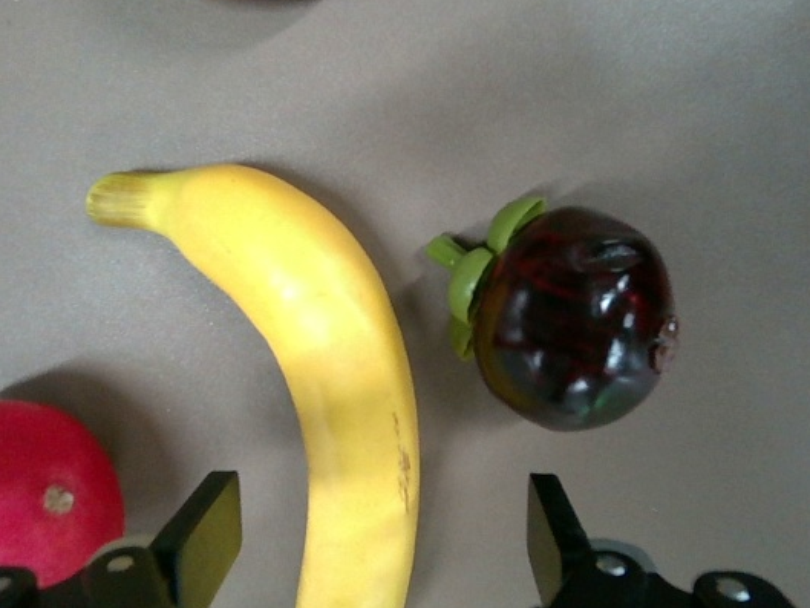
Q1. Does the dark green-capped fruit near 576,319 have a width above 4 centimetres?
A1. yes

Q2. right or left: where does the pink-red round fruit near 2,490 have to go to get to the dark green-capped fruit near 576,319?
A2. right

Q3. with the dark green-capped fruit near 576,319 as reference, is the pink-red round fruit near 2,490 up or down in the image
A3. down

